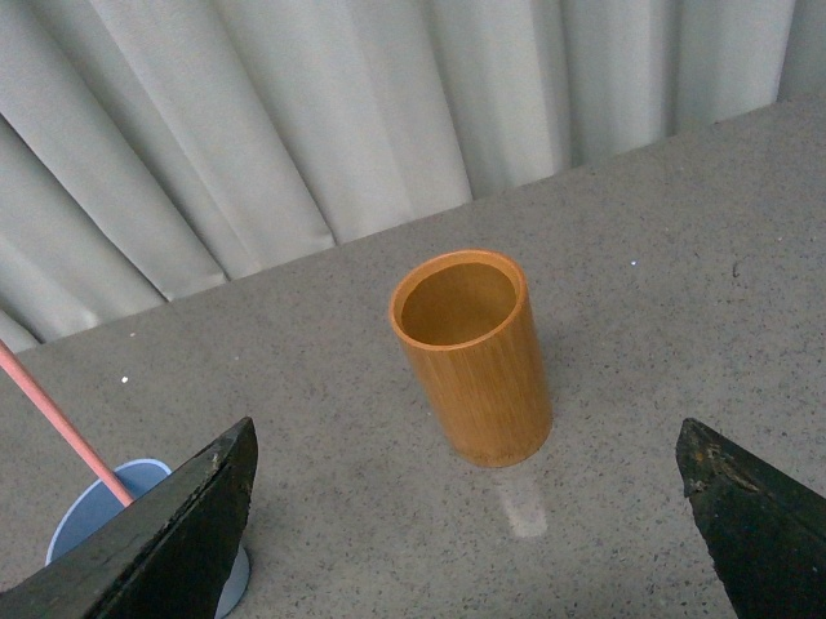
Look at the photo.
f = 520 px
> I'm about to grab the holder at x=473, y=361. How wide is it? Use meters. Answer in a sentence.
The physical width of the holder at x=473, y=361 comes out to 0.076 meters.
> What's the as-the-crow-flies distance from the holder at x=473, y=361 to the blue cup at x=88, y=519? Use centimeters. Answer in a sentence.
The estimated distance from the blue cup at x=88, y=519 to the holder at x=473, y=361 is 24.6 centimeters.
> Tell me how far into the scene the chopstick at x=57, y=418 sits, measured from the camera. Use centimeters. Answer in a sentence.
The chopstick at x=57, y=418 has a depth from the camera of 29.2 centimeters.
